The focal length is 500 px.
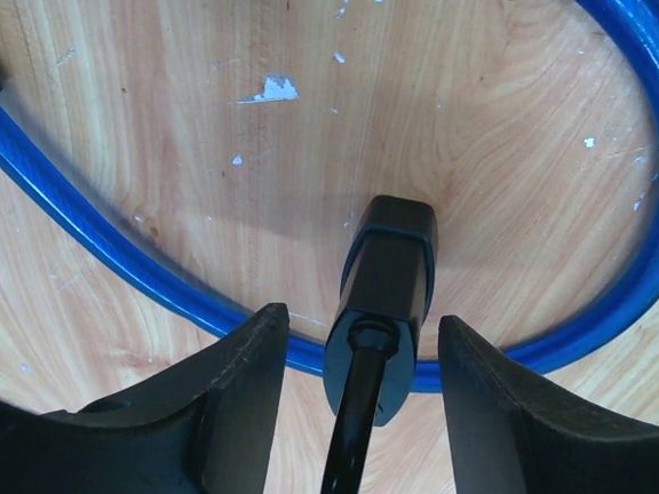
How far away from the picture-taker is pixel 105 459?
0.050 m

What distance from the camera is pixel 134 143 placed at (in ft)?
0.533

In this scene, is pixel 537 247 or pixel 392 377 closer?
pixel 392 377

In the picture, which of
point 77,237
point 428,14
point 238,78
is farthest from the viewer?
point 77,237

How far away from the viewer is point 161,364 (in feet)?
0.810

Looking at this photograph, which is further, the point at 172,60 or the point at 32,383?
the point at 32,383

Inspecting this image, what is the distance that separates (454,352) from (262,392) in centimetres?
4.6

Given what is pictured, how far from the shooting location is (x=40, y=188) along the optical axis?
0.536ft

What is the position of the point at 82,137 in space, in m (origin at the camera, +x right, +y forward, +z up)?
(-0.079, 0.165, 0.035)

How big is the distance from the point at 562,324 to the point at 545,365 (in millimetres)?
16

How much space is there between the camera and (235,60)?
0.447 ft

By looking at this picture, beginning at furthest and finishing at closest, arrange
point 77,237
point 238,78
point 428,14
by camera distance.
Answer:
point 77,237 > point 238,78 > point 428,14

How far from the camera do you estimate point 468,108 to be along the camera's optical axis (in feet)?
0.425

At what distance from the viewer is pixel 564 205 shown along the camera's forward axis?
141mm

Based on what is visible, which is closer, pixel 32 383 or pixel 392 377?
pixel 392 377

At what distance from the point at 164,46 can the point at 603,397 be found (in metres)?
0.203

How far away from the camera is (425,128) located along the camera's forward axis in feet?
0.448

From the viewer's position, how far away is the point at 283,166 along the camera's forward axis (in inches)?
6.11

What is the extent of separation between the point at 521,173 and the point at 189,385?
0.344ft

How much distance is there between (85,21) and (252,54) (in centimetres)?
4.7

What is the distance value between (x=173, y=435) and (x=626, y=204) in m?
0.133

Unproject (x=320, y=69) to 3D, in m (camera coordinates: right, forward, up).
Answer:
(-0.002, 0.132, 0.047)

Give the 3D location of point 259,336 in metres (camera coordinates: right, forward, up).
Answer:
(-0.016, 0.116, -0.021)
